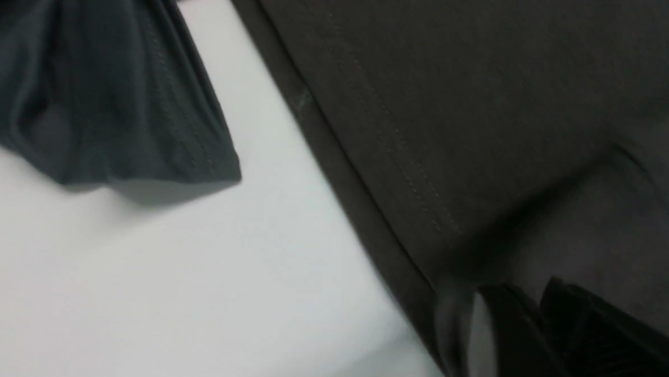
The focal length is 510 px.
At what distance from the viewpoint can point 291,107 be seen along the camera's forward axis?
0.619ft

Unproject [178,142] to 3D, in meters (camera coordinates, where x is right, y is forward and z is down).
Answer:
(-0.054, 0.178, -0.016)

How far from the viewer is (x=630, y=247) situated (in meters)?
0.180

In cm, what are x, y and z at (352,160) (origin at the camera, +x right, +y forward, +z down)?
(0.7, 18.5, -1.0)

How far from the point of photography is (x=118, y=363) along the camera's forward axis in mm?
179

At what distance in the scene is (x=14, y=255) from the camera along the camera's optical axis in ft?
0.605

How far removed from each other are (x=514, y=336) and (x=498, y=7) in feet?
0.458

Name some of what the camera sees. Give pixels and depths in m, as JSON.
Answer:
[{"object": "hem", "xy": [375, 161], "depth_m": 0.185}, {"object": "slate-grey garment", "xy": [100, 98], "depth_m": 0.172}]

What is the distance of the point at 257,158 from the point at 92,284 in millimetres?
74

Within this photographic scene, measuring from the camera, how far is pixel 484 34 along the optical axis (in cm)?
19.1

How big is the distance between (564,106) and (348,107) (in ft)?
0.257

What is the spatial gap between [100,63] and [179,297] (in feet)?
0.280

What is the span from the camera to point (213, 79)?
7.54 inches

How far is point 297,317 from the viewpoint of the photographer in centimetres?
18.0

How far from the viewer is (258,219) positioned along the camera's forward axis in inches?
7.27
